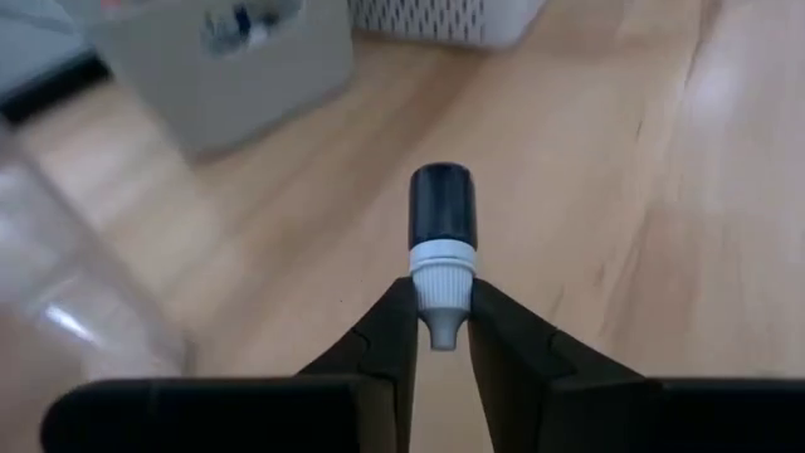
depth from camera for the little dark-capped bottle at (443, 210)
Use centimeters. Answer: 11.1 cm
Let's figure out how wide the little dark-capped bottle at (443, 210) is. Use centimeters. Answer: 1.7 cm
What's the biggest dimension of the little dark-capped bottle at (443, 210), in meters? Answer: 0.052 m
